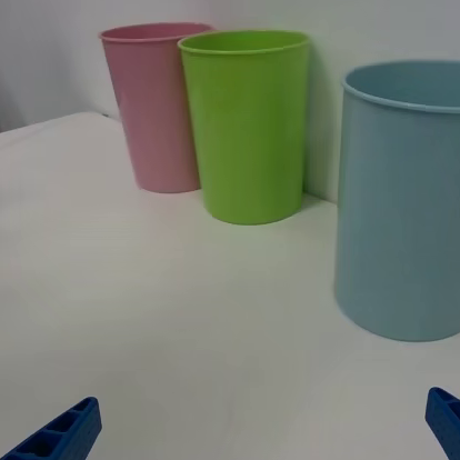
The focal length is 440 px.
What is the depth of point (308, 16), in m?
0.545
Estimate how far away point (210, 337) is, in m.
0.437
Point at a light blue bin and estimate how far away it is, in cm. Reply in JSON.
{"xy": [427, 179], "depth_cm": 32.4}
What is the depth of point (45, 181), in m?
0.753
